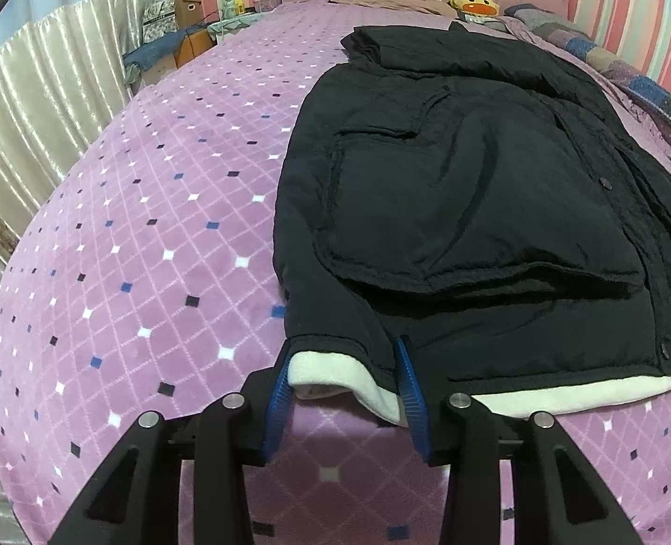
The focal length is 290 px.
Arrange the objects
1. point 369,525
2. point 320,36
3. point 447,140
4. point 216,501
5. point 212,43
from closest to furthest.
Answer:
point 216,501 < point 369,525 < point 447,140 < point 320,36 < point 212,43

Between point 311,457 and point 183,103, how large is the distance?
393mm

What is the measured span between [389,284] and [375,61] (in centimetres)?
34.3

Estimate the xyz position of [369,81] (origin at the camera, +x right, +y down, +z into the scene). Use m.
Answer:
(0.035, -0.200, 0.255)

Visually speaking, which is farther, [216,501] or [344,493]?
[344,493]

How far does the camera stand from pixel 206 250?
0.553 ft

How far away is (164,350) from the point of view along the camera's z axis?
0.431 ft

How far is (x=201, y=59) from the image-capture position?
428 millimetres

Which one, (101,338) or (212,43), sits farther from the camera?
(212,43)

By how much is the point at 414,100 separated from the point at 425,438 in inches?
9.59

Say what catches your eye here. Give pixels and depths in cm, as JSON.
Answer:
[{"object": "bed", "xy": [110, 281], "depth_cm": 15.3}, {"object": "black jacket", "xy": [462, 187], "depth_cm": 13.1}]

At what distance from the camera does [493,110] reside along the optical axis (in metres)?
0.18

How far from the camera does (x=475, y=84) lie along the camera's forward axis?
0.848 feet

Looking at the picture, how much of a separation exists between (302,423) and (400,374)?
0.05 meters

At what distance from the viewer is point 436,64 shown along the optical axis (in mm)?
285

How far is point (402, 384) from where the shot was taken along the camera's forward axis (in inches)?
3.67

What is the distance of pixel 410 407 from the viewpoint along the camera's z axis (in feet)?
0.27

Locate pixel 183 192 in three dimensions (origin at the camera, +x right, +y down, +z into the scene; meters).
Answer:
(-0.118, -0.062, 0.198)
